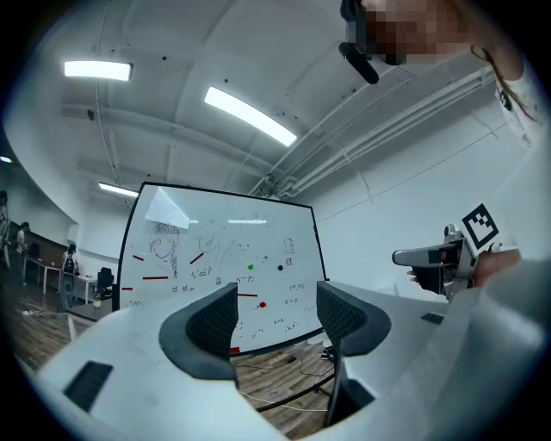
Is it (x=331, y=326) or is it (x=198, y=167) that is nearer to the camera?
(x=331, y=326)

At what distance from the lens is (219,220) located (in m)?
0.681

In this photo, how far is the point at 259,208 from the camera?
82.9cm

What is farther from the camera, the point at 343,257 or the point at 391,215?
the point at 343,257

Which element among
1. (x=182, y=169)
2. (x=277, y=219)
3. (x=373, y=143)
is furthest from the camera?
(x=182, y=169)

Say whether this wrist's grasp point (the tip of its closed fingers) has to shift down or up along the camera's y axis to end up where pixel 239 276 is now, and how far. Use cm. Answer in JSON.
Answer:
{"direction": "down", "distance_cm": 23.2}

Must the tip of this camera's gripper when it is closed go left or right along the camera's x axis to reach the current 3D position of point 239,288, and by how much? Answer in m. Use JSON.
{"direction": "left", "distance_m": 0.192}

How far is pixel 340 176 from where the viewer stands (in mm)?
2512

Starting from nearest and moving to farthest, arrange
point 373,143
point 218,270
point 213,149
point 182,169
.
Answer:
point 218,270 < point 373,143 < point 213,149 < point 182,169

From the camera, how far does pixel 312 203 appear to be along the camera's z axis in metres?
2.968

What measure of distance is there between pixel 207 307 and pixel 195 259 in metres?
0.622

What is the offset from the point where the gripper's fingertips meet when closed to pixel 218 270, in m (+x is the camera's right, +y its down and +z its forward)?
(-0.293, 0.194, 0.466)

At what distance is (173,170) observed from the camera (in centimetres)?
239.2

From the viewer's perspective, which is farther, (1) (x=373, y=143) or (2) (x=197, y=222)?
(1) (x=373, y=143)

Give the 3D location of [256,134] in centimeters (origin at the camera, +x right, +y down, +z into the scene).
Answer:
(-38.1, -155.9, 210.6)

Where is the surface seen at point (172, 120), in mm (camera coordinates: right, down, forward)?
(-1765, -1694, 1509)

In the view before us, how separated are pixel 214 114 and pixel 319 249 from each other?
8.044 feet

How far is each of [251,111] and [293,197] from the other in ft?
8.137

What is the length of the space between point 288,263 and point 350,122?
2.534 meters

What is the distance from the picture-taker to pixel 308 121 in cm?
193.0

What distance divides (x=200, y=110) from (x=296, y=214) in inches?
89.13

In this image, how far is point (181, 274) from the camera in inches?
19.38

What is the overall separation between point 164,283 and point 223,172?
9.123 ft

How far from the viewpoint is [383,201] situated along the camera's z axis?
1784mm

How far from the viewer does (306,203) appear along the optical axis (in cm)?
310.3

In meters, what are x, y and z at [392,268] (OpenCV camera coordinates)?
(1.717, 0.721, 1.497)

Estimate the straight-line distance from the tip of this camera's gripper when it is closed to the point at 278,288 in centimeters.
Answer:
64.0
